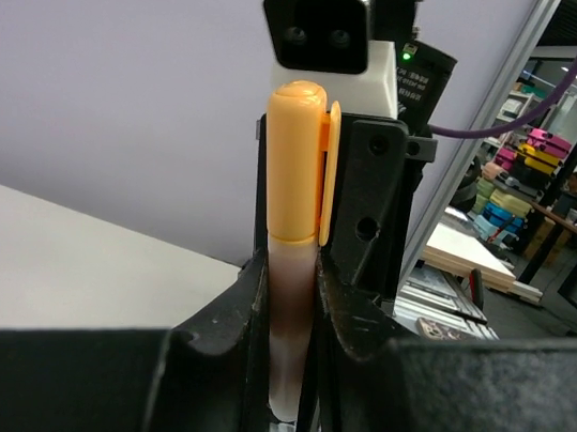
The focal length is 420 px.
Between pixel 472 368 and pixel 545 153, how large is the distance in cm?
559.5

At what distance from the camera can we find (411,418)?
1.25 inches

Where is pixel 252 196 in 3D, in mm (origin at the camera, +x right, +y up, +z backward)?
(-71, 39, -827)

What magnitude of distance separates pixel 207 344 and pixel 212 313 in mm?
18

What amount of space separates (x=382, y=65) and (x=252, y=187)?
2.140 ft

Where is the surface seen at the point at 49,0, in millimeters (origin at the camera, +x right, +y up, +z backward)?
(-400, 361, -694)

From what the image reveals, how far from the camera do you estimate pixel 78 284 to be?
59.1 cm

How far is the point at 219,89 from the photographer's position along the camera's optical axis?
75.2 cm

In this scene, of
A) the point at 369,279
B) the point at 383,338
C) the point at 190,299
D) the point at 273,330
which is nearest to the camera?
the point at 383,338

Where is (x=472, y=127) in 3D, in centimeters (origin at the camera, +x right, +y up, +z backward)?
(35.4, 17.0, -79.3)

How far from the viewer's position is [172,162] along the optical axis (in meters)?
0.80

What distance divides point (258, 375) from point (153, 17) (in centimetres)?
75.8

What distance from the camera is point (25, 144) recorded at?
783 mm

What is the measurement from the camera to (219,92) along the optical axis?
2.473ft

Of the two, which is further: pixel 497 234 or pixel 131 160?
pixel 497 234

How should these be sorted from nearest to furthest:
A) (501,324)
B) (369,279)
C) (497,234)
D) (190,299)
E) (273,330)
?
(273,330), (369,279), (190,299), (501,324), (497,234)

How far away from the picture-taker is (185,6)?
2.300ft

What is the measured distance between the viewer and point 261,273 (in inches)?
4.66

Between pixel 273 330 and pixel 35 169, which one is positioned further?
pixel 35 169

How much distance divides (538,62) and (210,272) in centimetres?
606.2

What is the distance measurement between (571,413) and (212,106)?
0.78 meters

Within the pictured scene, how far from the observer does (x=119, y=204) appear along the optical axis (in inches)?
32.62

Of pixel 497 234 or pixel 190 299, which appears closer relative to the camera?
pixel 190 299
